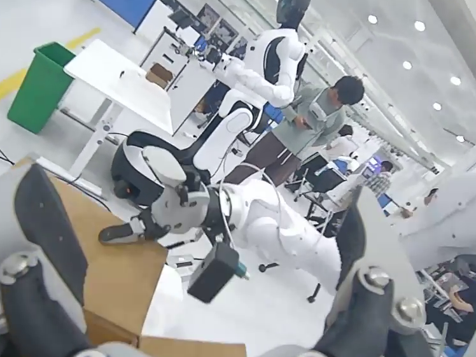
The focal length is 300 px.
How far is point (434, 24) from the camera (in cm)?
794.5
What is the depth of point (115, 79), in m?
1.670
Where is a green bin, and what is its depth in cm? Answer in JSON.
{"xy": [45, 83], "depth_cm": 169.5}
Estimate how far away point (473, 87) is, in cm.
782.6
